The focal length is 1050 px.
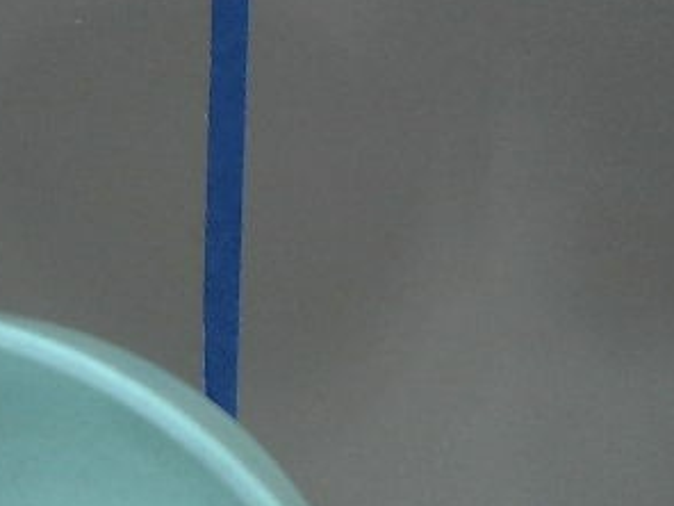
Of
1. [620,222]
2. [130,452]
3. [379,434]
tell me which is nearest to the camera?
[130,452]

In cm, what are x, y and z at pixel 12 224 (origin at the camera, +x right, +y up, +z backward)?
(-8.8, 0.8, -28.3)

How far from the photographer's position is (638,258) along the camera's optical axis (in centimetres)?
23.4

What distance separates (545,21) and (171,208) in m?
0.103

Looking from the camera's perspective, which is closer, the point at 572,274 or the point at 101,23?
the point at 572,274

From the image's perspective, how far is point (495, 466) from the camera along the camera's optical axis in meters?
0.252

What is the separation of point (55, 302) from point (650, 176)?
15.6 centimetres

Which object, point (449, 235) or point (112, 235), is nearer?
point (449, 235)

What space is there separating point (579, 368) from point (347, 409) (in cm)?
5.7

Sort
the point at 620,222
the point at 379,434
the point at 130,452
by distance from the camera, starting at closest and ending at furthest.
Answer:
the point at 130,452
the point at 620,222
the point at 379,434

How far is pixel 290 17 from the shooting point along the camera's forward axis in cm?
24.9

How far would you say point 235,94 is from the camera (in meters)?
0.257

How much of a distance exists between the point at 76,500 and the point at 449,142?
114mm

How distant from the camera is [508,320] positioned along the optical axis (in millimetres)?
245

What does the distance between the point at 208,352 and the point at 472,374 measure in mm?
68

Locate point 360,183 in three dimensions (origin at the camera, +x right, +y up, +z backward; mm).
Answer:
(6, 17, -251)

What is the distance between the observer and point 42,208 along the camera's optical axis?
279mm

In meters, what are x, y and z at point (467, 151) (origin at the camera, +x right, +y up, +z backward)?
(0.030, 0.023, -0.242)

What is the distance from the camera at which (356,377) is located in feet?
0.851

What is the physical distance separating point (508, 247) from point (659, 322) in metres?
0.036

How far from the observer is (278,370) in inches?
10.44

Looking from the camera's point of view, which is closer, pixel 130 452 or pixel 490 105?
pixel 130 452

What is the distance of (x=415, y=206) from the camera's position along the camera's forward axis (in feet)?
0.812
